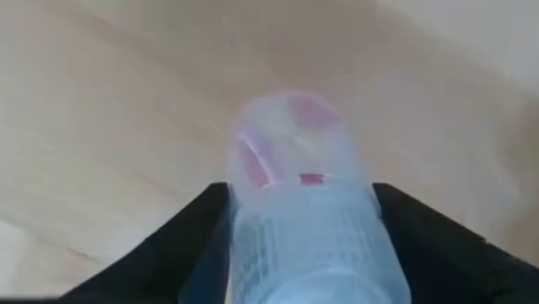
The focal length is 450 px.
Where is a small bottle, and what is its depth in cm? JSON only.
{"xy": [319, 285], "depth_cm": 7.3}
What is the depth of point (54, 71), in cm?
15.2
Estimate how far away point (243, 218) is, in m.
0.088
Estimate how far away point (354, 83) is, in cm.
14.9
